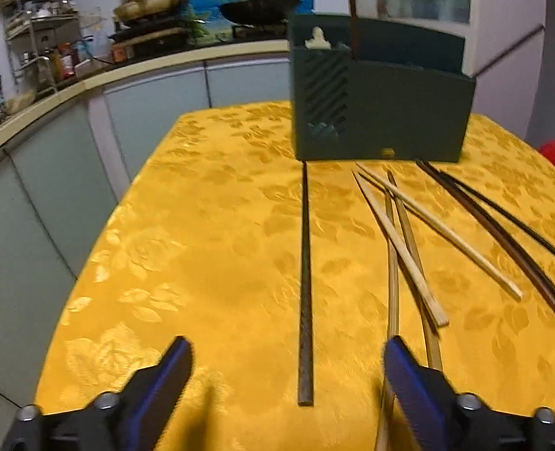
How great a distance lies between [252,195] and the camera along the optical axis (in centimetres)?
27.4

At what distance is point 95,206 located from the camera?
92.0 centimetres

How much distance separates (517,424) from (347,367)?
3.84 inches

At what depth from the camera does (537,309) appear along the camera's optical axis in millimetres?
149

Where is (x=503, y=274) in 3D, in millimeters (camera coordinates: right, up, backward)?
(172, -32, -178)

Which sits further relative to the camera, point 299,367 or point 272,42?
point 272,42

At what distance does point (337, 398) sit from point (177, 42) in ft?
3.914

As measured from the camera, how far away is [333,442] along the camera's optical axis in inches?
4.22

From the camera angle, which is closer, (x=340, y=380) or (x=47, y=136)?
(x=340, y=380)

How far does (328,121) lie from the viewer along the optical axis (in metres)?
0.295

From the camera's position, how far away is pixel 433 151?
31.5 centimetres

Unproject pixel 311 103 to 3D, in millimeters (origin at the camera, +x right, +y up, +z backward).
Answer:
(33, 123, -284)

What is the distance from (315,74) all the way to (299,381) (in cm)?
26.1

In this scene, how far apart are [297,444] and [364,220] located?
0.176 metres

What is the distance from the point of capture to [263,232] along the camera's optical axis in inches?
9.10

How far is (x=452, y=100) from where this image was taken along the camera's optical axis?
0.892 feet

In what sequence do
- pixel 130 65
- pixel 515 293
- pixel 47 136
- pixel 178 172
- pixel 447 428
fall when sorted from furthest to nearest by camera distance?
pixel 130 65 > pixel 47 136 > pixel 178 172 > pixel 515 293 > pixel 447 428

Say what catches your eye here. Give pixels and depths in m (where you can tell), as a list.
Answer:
- single dark chopstick [306,277]: 0.189 m
- kitchen counter [43,102]
- dark green utensil holder [379,107]: 0.283 m
